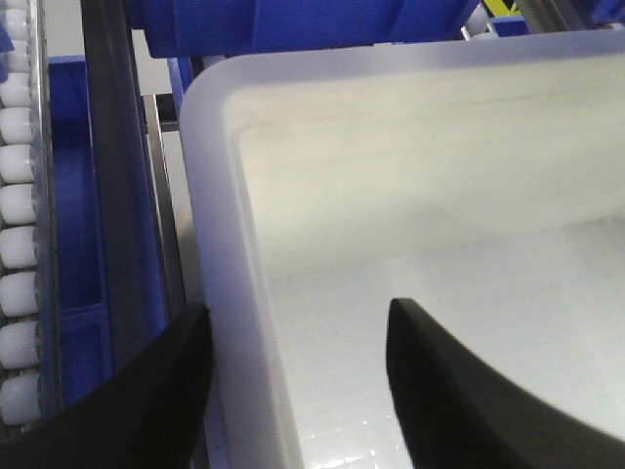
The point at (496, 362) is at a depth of 35.5 cm.
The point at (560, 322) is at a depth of 37.7 cm.
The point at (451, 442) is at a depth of 8.0 cm.
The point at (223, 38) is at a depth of 43.9 cm.
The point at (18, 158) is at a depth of 33.9 cm.
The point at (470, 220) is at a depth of 33.6 cm.
